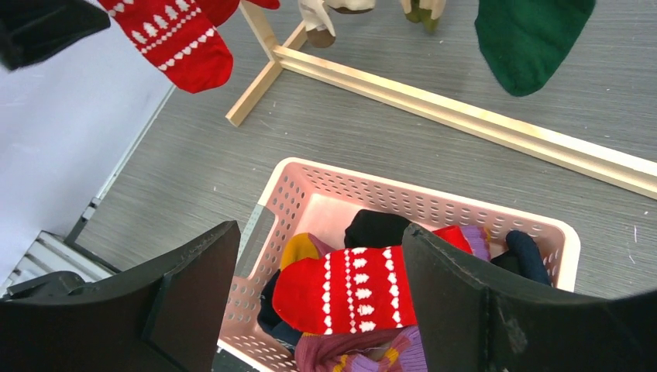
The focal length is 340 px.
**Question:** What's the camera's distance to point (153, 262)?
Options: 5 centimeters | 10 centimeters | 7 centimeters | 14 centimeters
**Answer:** 10 centimeters

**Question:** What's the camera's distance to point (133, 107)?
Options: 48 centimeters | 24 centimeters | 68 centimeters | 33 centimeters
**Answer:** 68 centimeters

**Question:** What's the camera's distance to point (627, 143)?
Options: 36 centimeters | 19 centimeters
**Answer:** 36 centimeters

